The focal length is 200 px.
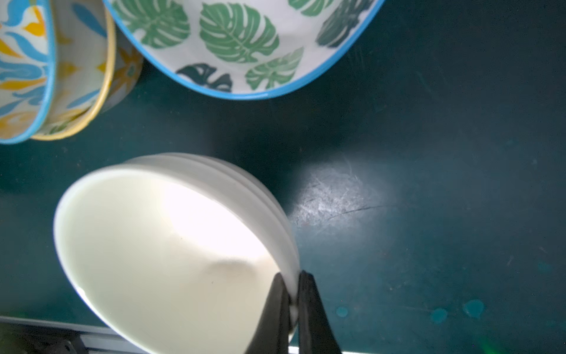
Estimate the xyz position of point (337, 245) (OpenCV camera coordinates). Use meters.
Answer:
(0.047, 0.059, 0.178)

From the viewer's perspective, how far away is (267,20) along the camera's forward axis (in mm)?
131

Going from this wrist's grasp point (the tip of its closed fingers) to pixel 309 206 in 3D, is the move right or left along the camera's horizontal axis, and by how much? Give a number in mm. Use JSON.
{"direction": "right", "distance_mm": 21}

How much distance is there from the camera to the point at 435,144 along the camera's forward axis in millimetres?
143

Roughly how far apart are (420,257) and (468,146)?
91mm

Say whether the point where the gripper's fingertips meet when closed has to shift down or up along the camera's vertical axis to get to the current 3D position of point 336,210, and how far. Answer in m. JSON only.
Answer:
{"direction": "up", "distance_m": 0.022}

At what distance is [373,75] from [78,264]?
0.643 feet

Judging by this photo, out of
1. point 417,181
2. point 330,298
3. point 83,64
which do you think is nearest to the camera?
point 83,64

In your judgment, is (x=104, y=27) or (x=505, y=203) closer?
(x=104, y=27)

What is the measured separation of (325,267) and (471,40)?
0.618ft

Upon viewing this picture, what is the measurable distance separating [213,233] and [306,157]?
8.6 cm

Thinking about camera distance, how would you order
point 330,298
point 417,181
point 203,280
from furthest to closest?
point 330,298, point 417,181, point 203,280

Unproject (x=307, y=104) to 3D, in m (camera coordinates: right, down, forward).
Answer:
(0.017, -0.048, 0.147)

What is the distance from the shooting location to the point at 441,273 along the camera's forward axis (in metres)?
0.17

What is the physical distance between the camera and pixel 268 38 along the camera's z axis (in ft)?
0.42

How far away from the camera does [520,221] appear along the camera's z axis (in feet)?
0.49

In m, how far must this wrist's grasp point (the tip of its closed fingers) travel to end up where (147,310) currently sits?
0.08

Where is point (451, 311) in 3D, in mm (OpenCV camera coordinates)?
(153, 117, 181)

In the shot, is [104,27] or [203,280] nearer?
[104,27]

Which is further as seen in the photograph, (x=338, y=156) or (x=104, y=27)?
(x=338, y=156)

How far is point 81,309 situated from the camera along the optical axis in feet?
0.85

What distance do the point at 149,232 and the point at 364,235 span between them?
16.0 cm

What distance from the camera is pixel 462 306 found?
7.02 inches

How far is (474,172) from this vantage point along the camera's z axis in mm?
145

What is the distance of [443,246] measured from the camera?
165 mm

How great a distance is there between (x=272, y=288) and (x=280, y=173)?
3.66 inches

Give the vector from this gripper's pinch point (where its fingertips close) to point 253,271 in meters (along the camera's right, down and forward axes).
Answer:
(-0.021, 0.010, 0.037)
